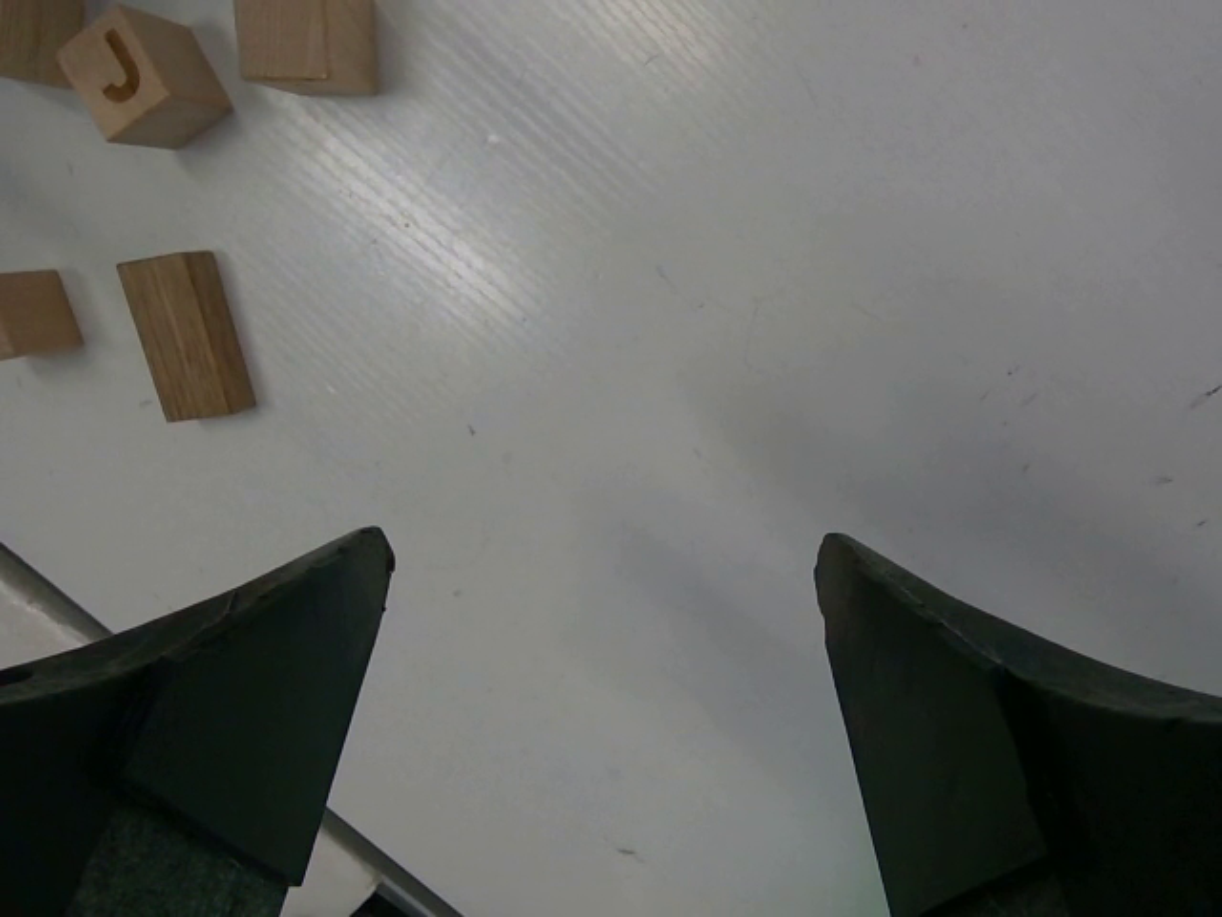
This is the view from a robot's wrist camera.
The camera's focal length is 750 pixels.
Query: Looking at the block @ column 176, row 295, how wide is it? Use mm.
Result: A gripper closing on the block @ column 176, row 295 needs an opening of about 33 mm.
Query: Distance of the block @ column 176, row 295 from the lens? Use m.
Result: Along the camera's viewing axis, the block @ column 176, row 295 is 0.265 m out.
